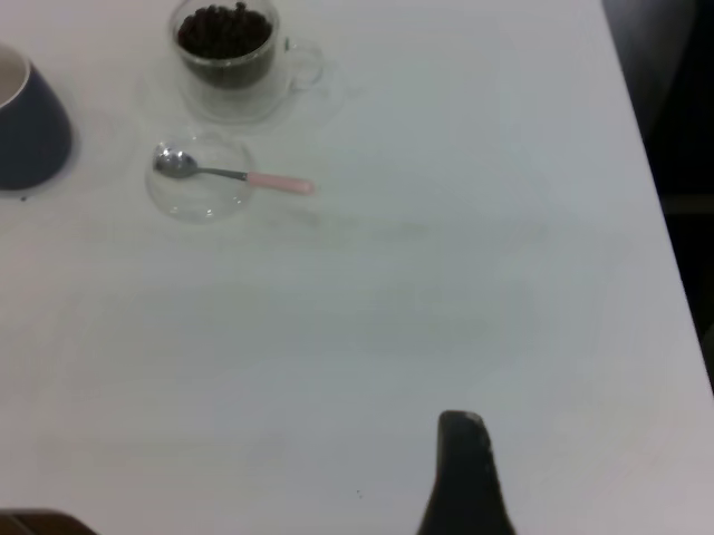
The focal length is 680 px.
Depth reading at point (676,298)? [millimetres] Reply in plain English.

Maybe 511 millimeters.

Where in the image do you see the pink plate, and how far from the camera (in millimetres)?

I can't answer that: there isn't a pink plate in the photo.

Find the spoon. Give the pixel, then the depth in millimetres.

(241,175), 558 millimeters

